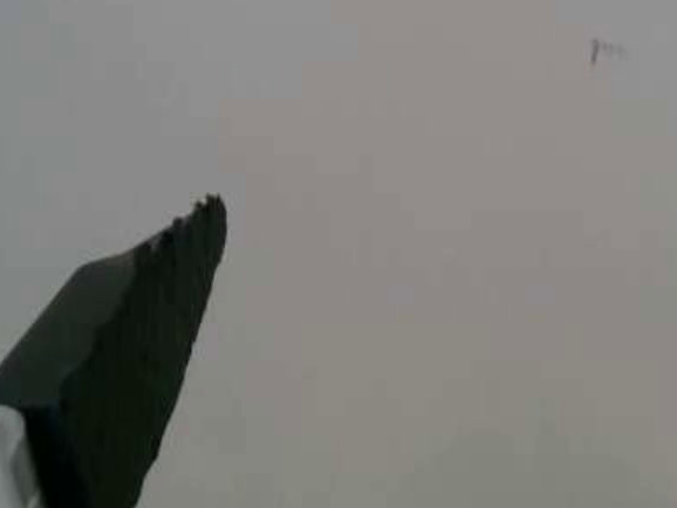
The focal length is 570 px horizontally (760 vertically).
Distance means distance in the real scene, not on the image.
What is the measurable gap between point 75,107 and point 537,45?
37.7 centimetres

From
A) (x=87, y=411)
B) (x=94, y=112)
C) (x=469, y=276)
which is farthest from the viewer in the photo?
(x=94, y=112)

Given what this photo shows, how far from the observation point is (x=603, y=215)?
36.9cm

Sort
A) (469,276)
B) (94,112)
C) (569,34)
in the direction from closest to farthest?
(569,34)
(469,276)
(94,112)

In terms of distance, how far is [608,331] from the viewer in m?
0.386

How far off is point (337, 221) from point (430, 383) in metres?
0.119

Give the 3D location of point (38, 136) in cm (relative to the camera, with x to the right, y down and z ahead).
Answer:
(-25.5, -7.7, 52.7)

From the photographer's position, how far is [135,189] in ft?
1.654

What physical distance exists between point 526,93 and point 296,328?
23.0 cm

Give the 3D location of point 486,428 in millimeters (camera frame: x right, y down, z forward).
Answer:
(116, 102, 438)

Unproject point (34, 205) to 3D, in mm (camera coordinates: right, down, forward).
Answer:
(-266, -34, 547)

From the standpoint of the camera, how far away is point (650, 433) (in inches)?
15.42

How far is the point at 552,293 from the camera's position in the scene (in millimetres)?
394

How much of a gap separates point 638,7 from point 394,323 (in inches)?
9.48

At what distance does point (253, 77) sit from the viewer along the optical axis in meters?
0.441

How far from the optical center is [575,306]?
0.390 meters

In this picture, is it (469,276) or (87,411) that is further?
(469,276)

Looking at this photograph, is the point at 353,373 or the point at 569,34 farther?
the point at 353,373

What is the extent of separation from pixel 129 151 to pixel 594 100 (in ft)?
1.204

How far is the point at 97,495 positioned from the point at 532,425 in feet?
1.287

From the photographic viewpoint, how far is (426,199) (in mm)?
413

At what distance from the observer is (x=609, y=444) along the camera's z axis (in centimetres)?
40.5
